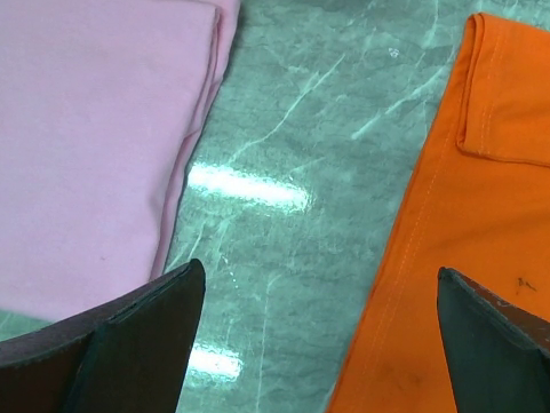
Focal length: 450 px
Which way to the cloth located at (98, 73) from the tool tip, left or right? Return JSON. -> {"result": "left"}
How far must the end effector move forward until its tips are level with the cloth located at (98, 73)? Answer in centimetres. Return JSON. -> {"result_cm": 15.3}
